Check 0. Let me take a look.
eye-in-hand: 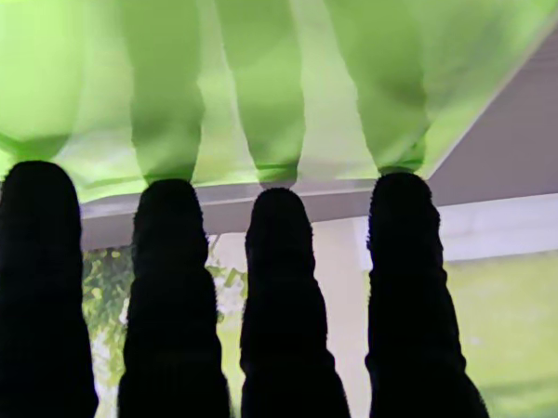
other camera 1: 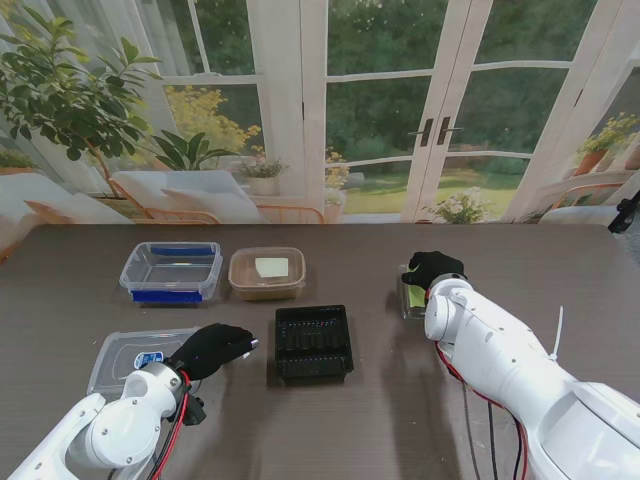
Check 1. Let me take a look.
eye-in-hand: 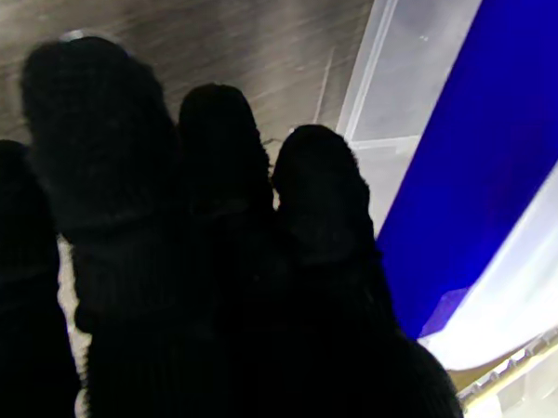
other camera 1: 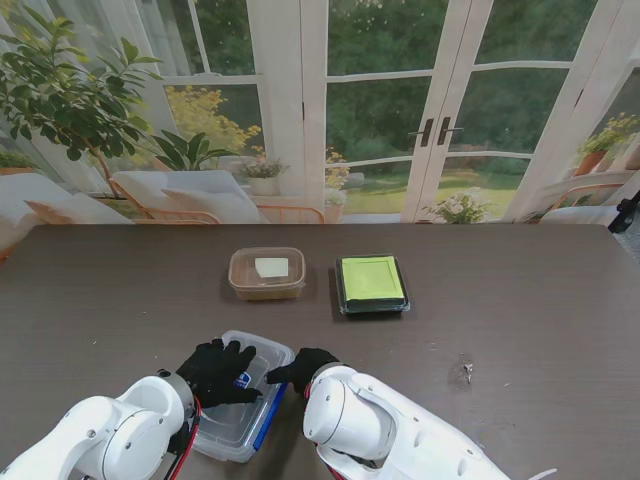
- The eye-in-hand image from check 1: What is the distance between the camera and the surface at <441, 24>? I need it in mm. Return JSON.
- {"estimate_mm": 157}
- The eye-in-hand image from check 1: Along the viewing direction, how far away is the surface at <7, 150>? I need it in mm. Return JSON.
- {"estimate_mm": 98}
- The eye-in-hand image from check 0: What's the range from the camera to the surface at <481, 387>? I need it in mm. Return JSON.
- {"estimate_mm": 316}
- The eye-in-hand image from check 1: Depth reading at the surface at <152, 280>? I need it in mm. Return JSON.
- {"estimate_mm": 80}
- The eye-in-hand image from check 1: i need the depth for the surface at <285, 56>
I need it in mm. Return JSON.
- {"estimate_mm": 135}
